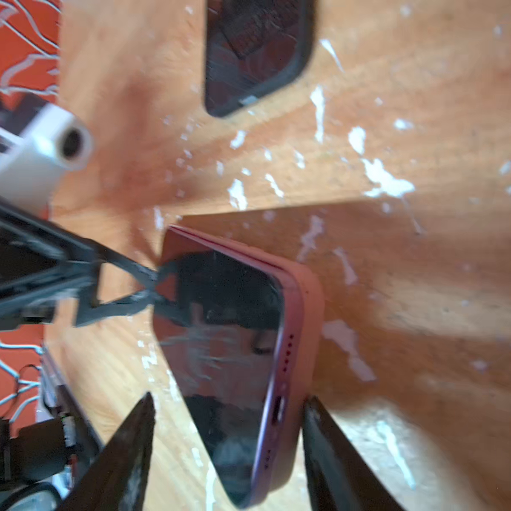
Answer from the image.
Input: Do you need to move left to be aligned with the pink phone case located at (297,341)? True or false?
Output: false
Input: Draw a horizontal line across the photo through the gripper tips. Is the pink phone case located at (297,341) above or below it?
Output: above
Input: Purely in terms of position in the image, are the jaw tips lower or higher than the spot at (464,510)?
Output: higher
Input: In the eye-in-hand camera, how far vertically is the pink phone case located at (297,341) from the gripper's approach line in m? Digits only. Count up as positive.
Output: +0.024
